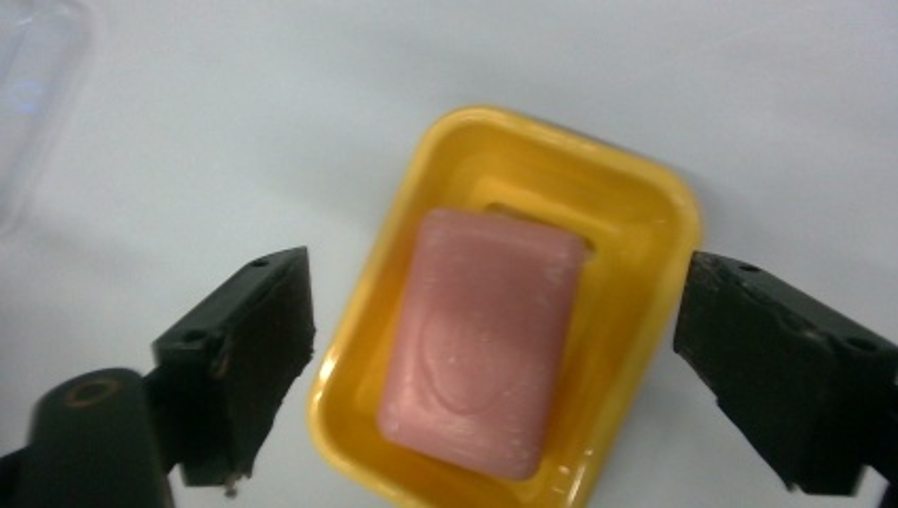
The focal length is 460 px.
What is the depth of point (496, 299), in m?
0.137
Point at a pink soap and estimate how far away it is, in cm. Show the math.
Position in the image: (481, 337)
Edges: (397, 321), (560, 360)
Apparent size = √((560 − 397)² + (360 − 321)²) = 168 px
Real size ≈ 5.1 cm
Depth = focal length × real size / apparent size = 460 × 5.1 / 168 = 14.0 cm
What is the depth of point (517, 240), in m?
0.138
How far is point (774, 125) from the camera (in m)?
0.164
